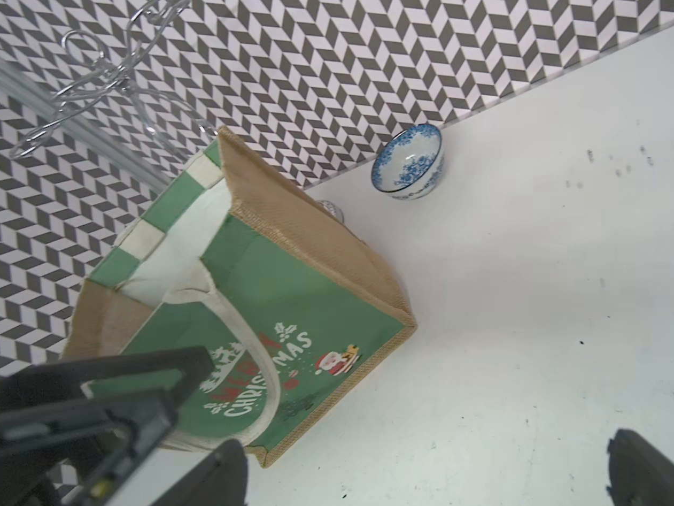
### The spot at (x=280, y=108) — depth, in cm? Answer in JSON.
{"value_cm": 66.5}

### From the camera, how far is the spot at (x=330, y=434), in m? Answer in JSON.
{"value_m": 0.421}

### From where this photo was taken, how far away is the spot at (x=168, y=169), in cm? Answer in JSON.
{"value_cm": 86.2}

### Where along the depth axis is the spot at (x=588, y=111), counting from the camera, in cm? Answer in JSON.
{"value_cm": 40.7}

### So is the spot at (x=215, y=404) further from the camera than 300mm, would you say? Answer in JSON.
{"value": true}

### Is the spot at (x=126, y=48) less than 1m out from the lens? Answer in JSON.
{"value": true}

